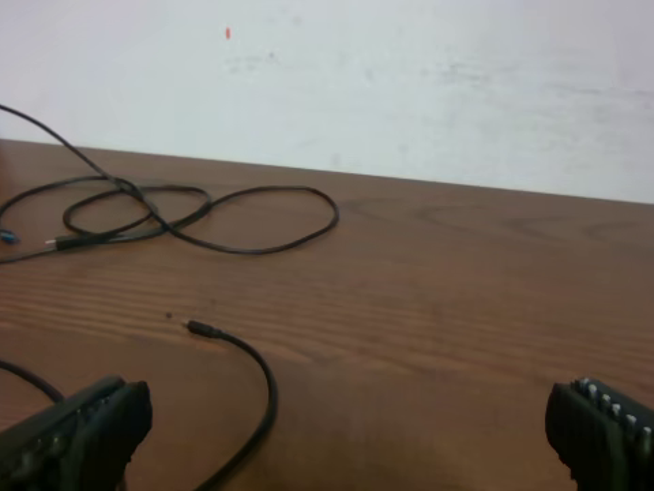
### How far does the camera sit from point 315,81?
22.2 inches.

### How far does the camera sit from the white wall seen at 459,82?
21.2 inches.

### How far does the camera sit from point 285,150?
24.2 inches.

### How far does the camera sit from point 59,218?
18.9 inches.

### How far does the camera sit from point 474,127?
22.1 inches.

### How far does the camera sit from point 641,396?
11.9 inches.

